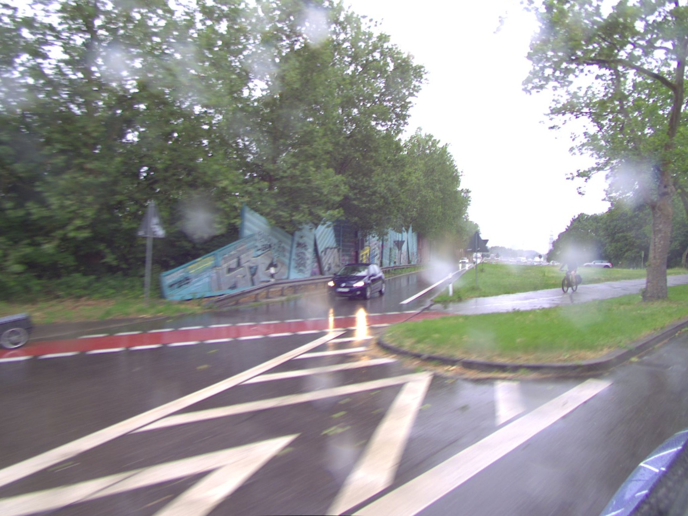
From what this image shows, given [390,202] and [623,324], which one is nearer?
[623,324]

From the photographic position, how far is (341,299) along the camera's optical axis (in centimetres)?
1743

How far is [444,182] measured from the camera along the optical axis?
5899 cm

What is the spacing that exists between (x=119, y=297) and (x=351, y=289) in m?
8.60

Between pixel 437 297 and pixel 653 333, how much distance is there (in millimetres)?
9425

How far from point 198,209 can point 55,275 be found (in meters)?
5.41

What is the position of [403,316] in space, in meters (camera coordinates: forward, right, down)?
(12.28, 1.65, 1.58)

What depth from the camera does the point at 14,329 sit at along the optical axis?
7206 millimetres

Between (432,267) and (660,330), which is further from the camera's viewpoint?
(432,267)

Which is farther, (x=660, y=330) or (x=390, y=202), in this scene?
(x=390, y=202)

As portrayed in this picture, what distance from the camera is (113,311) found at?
10.9m

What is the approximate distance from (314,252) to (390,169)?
9622mm

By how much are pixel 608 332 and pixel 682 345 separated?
54.1 inches

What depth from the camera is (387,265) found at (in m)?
36.5

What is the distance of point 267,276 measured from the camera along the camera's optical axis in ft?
65.2

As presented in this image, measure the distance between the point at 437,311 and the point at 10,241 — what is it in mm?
13589

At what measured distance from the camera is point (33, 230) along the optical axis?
1307cm

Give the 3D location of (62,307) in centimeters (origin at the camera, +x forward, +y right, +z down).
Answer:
(1130, -780, 133)

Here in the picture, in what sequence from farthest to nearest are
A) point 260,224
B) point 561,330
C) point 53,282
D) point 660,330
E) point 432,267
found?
1. point 432,267
2. point 260,224
3. point 53,282
4. point 660,330
5. point 561,330

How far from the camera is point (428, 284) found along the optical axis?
2636 centimetres

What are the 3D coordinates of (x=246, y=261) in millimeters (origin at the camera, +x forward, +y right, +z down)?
(17847, -4151, 134)

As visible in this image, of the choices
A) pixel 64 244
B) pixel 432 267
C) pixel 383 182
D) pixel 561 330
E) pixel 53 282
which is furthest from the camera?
pixel 432 267

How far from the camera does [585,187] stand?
25.2 m
